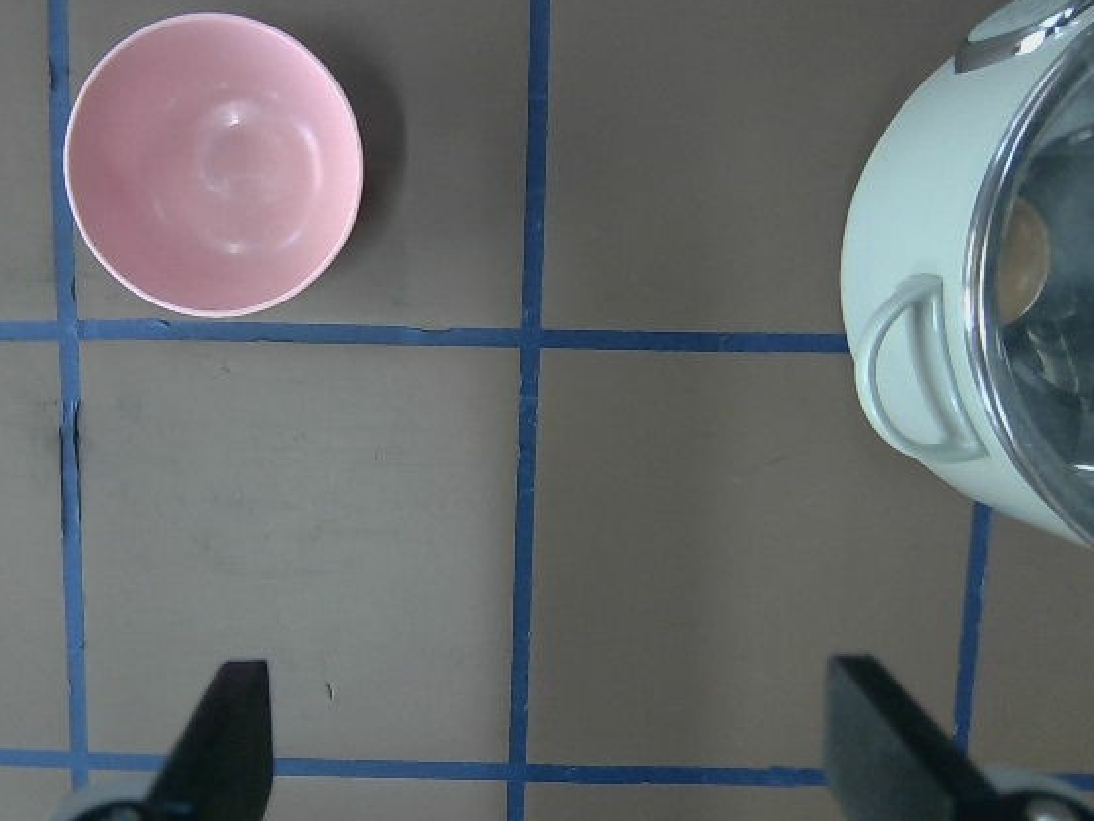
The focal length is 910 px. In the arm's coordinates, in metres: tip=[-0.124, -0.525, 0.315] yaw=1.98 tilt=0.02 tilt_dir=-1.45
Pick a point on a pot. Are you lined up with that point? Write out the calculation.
Pot: pixel (969, 226)
Going straight down, the gripper lands at: (505, 402)
Offset right in the image: about 0.174 m
Offset up in the image: about 0.085 m
Image right, in the arm's axes = (cos(yaw), sin(yaw)) = (cos(1.98), sin(1.98)) = (-0.398, 0.917)
Image up, in the arm's axes = (-sin(yaw), cos(yaw)) = (-0.917, -0.398)
Move = offset right * image right + offset up * image up = 0.174 * (-0.398, 0.917) + 0.085 * (-0.917, -0.398) = (-0.147, 0.126) m
New position = tip + move = (-0.124, -0.525) + (-0.147, 0.126) = (-0.271, -0.399) m
Length of the move = sqrt((-0.147)^2 + 0.126^2) = 0.194 m
Lined up (within 0.02 m)? 0.194 >= 0.02, so no
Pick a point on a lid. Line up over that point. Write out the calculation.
Lid: pixel (1030, 260)
Going straight down, the gripper lands at: (505, 402)
Offset right in the image: about 0.237 m
Offset up in the image: about 0.072 m
Image right, in the arm's axes = (cos(yaw), sin(yaw)) = (cos(1.98), sin(1.98)) = (-0.398, 0.917)
Image up, in the arm's axes = (-sin(yaw), cos(yaw)) = (-0.917, -0.398)
Move = offset right * image right + offset up * image up = 0.237 * (-0.398, 0.917) + 0.072 * (-0.917, -0.398) = (-0.160, 0.189) m
New position = tip + move = (-0.124, -0.525) + (-0.160, 0.189) = (-0.284, -0.336) m
Length of the move = sqrt((-0.160)^2 + 0.189^2) = 0.248 m
Already lined up (within 0.02 m)? 0.248 >= 0.02, so no
